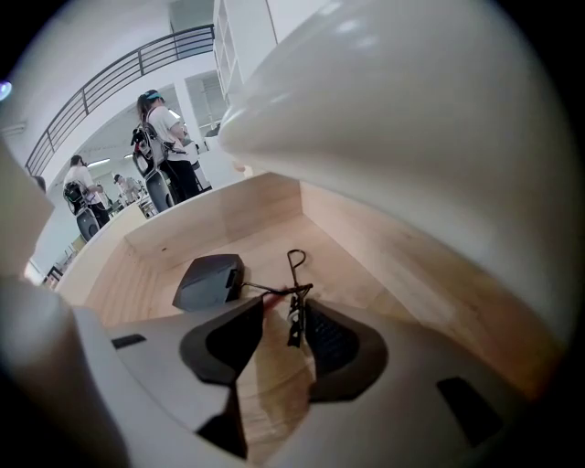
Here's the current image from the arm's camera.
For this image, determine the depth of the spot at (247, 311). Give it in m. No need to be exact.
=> 0.08
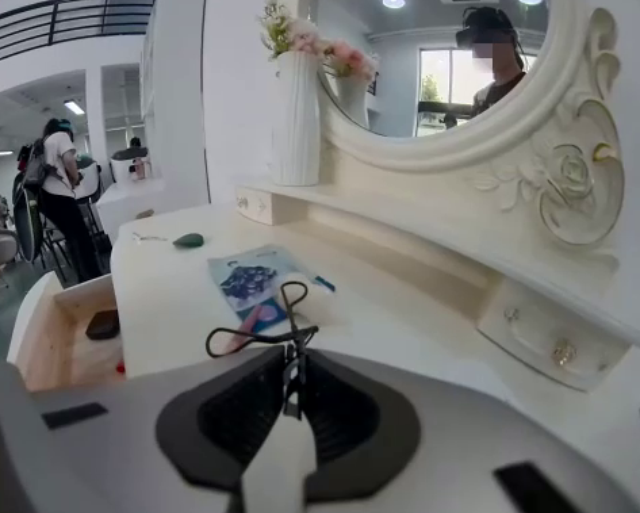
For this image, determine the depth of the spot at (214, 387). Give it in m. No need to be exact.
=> 0.06
